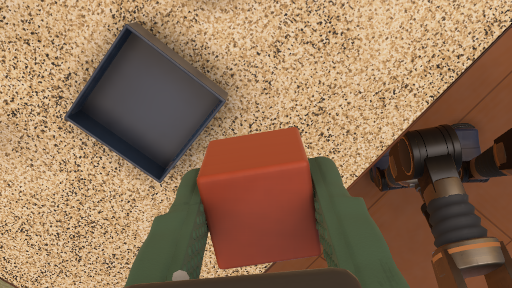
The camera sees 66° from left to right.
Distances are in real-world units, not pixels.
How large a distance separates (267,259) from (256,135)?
5.1 cm

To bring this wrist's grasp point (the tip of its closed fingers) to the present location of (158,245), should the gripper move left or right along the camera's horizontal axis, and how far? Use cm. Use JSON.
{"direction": "left", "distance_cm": 3.0}

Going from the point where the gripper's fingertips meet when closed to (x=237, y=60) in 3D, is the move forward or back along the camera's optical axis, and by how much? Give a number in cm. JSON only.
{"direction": "forward", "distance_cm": 31.5}

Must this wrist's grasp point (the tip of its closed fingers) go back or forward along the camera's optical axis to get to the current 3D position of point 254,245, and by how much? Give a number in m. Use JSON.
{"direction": "back", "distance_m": 0.023}

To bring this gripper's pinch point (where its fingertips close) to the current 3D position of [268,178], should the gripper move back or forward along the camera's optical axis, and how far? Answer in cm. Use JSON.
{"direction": "back", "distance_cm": 3.3}

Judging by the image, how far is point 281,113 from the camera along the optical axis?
507 mm

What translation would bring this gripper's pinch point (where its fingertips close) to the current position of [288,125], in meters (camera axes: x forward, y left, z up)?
(0.344, -0.041, 0.040)

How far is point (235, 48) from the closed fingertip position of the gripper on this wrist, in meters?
0.338

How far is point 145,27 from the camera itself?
1.542 ft

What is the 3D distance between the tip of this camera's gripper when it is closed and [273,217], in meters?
0.030

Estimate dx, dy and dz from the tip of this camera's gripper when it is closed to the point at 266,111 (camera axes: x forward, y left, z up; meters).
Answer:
(0.338, -0.012, 0.058)

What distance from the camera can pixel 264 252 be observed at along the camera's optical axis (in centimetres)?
14.6

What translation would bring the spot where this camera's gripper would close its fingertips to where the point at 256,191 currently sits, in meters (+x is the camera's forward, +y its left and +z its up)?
(-0.031, 0.001, -0.001)

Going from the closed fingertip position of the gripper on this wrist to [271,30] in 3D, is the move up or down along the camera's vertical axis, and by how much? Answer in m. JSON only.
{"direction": "up", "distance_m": 0.152}

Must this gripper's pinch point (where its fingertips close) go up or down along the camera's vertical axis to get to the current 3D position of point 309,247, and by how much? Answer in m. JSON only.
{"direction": "down", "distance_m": 0.023}

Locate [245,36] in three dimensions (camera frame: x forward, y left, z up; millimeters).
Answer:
(473, 13, 130)

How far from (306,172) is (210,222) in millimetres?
39

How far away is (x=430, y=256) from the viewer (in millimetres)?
1465

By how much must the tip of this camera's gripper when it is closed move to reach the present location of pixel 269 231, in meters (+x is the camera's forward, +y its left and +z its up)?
(-0.025, -0.003, -0.016)

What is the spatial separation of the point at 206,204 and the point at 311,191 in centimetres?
3.7
